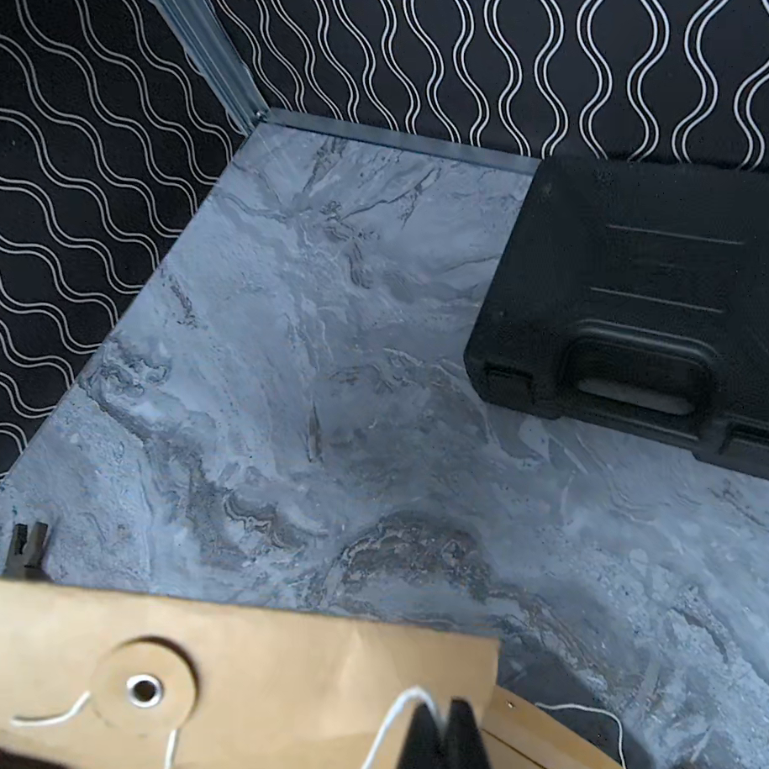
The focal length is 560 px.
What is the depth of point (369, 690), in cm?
14.2
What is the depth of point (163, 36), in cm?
63.1
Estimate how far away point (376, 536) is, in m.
0.433
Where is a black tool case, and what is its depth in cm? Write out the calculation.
Position in the image: (676, 291)
Edges: (644, 437), (691, 166)
Apparent span = sqrt((691 - 644)**2 + (437 - 166)**2) = 275 px
Real span ~ 19.1 cm
Depth = focal length * real span / apparent span = 560 * 19.1 / 275 = 38.9 cm
